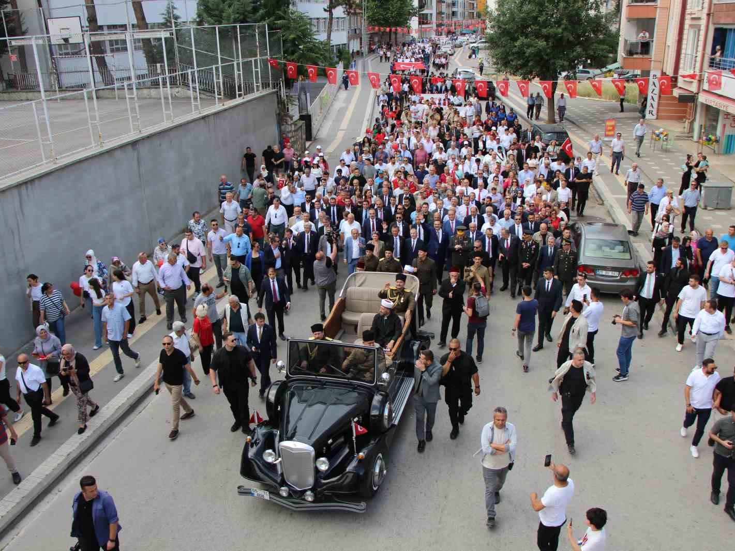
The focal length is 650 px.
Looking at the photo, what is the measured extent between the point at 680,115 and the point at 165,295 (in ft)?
109

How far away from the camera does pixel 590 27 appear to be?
3375 centimetres

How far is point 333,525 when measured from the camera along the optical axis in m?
7.38

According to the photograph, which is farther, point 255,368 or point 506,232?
point 506,232

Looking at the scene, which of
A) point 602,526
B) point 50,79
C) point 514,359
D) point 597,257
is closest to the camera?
point 602,526

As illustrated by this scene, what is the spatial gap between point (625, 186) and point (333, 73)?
12420mm

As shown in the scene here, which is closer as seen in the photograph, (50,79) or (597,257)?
(597,257)

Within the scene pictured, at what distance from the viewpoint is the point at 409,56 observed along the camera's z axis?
2954 inches

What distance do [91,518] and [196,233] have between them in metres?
9.34

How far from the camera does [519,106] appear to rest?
41269 mm

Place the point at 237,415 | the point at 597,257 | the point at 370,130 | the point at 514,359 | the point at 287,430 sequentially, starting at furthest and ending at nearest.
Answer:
the point at 370,130 → the point at 597,257 → the point at 514,359 → the point at 237,415 → the point at 287,430

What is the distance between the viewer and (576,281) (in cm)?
1109

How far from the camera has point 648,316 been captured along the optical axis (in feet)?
39.9

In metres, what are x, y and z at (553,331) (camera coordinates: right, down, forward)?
(3.56, 1.07, 12.52)

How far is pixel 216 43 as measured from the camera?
22926 mm

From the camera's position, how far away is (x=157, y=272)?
536 inches

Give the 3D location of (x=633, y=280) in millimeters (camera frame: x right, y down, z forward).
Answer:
(5366, 100, 13184)

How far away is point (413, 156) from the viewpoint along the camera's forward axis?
2263 centimetres

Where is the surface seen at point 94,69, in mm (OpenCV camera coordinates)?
(-8129, -6150, 19365)

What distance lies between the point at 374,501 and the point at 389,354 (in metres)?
2.16

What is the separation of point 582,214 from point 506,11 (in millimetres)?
19172

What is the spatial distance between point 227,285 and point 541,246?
6.78 metres

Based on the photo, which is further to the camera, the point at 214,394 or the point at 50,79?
the point at 50,79
